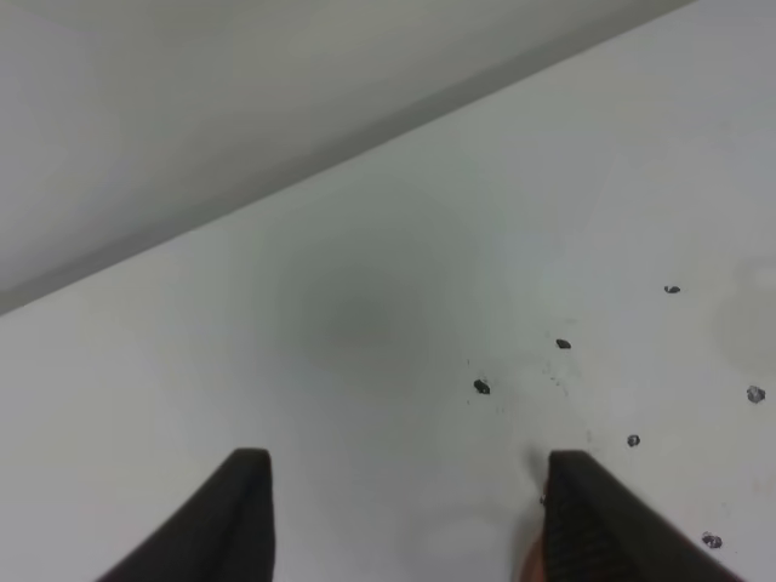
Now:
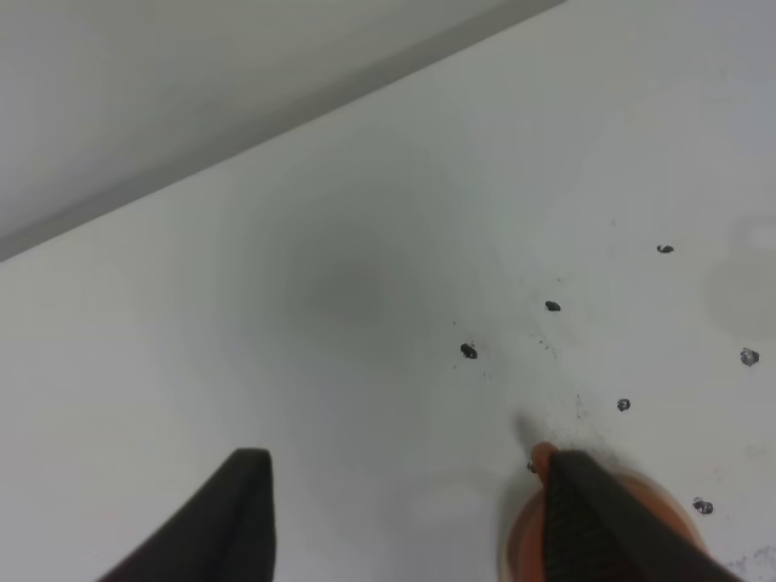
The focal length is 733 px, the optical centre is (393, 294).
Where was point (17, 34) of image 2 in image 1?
[59, 90]
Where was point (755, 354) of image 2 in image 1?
[761, 392]
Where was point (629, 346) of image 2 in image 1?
[638, 383]
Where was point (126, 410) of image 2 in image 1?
[151, 444]
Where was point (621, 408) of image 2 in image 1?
[631, 443]
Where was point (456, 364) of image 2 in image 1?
[469, 399]
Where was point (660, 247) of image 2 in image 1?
[667, 288]
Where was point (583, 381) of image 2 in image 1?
[593, 417]
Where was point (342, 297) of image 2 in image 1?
[359, 335]
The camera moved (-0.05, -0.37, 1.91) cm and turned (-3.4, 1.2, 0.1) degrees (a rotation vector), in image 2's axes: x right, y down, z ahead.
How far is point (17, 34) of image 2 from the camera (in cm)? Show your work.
Same point in image 1: (59, 90)
Lens distortion: small
Without the rotation = (59, 90) rotated by (3.4, -1.2, -0.1) degrees = (33, 41)
Disparity in x = 33 - 17 = 16 px
Pixels from centre = 33 - 393 = -360 px
Depth = (focal length * move right - pixels from centre * move ahead) / disparity = (733 * (-0.05) - (-360) * 1.91) / 16 = (-36.65 - (-687.6)) / 16 = 650.95 / 16 = 40.7 cm
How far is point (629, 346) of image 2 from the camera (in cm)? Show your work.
Same point in image 1: (638, 383)
Lens distortion: small
Without the rotation = (638, 383) rotated by (3.4, -1.2, -0.1) degrees = (620, 338)
Disparity in x = 620 - 629 = -9 px, too small to triangulate
Depth by eye ~ 43.6 cm
